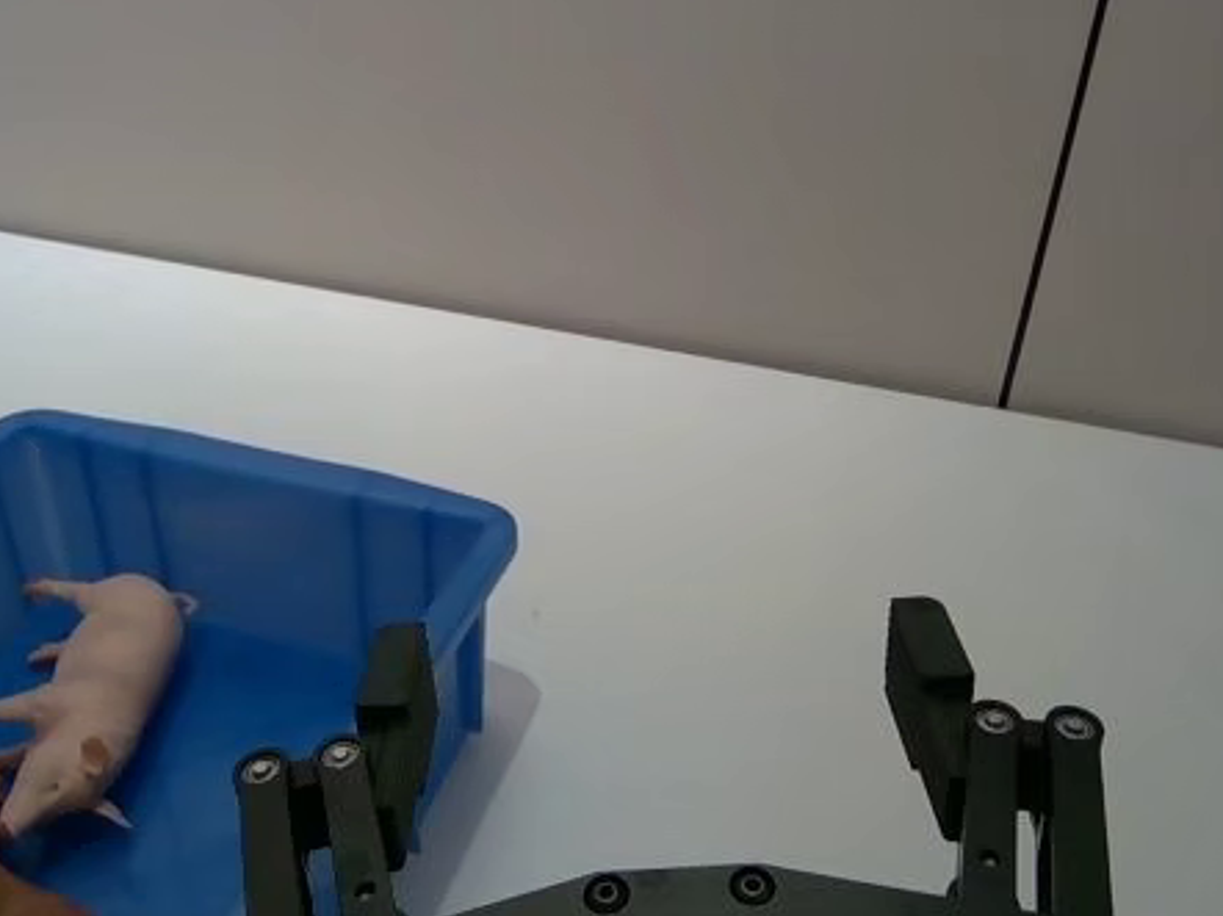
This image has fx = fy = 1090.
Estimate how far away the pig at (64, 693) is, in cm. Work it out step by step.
Real span ≈ 7.8 cm
Edge pixels: (3, 804), (131, 574)
Apparent span = √((131 - 3)² + (804 - 574)²) = 263 px
Distance from the camera = focal length × real span / apparent span = 1090 × 7.8 / 263 = 32.3 cm
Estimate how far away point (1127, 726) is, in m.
0.362
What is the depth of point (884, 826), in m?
0.322
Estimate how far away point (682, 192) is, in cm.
54.3
